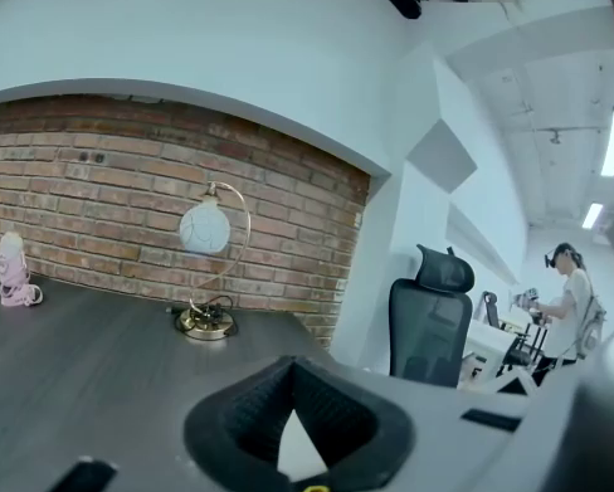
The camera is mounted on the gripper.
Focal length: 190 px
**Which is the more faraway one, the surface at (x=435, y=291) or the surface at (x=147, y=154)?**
Between the surface at (x=435, y=291) and the surface at (x=147, y=154), the object deeper in the scene is the surface at (x=435, y=291).

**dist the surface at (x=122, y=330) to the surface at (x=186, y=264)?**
As the crow flies, the surface at (x=122, y=330) to the surface at (x=186, y=264) is 0.295 m.

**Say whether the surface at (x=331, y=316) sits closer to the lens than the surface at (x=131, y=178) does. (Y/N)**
N.

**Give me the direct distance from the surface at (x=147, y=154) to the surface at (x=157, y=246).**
The vector from the surface at (x=147, y=154) to the surface at (x=157, y=246) has a length of 0.313 m.

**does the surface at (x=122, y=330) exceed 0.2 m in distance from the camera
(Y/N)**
Y.

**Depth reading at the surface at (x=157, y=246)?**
From the lens, the surface at (x=157, y=246) is about 0.523 m away.

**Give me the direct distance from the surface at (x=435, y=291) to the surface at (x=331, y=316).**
The estimated distance from the surface at (x=331, y=316) to the surface at (x=435, y=291) is 0.463 m.

